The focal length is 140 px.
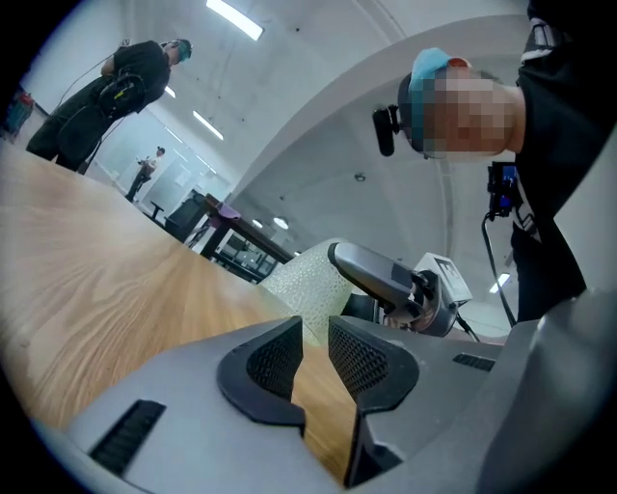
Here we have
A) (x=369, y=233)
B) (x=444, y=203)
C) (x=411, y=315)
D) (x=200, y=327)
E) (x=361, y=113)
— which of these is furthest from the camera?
(x=369, y=233)

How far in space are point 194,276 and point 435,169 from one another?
3.183 metres

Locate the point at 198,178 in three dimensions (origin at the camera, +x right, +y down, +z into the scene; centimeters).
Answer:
(-361.4, -213.4, 368.0)

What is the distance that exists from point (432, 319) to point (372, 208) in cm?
384.0

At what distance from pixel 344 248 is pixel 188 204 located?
2.448m

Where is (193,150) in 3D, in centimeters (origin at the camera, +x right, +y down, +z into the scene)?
(-374.2, -297.4, 333.9)

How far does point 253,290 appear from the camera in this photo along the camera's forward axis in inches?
24.79

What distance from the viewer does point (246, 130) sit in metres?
3.381

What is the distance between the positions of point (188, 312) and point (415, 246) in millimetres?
4830

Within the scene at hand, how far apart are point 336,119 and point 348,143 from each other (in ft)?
1.646

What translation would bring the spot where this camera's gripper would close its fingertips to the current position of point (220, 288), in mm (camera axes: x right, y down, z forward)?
(-295, 82, 292)

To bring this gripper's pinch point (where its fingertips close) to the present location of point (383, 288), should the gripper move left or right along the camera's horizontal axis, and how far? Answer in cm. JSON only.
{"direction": "right", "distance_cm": 5.1}

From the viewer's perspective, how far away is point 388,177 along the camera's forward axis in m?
2.571

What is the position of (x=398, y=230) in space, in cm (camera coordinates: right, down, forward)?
(237.5, -41.1, 363.0)

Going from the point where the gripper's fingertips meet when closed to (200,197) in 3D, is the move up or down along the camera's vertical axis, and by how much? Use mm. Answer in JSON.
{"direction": "up", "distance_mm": 770}

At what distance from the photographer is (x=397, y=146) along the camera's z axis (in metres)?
1.944

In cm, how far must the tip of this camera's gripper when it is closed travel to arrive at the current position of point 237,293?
45.5

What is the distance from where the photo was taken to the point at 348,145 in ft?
8.019

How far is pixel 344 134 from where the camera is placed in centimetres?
228.1

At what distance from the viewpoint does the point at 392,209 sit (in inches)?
125.82

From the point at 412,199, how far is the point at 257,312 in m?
3.406

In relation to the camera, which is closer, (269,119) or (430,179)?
(430,179)

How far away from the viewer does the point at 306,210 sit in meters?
4.994

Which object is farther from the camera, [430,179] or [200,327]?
[430,179]

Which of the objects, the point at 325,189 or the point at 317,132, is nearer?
the point at 317,132

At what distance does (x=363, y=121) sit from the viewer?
1901mm

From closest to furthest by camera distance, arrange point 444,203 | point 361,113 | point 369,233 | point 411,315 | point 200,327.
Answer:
point 411,315
point 200,327
point 361,113
point 444,203
point 369,233
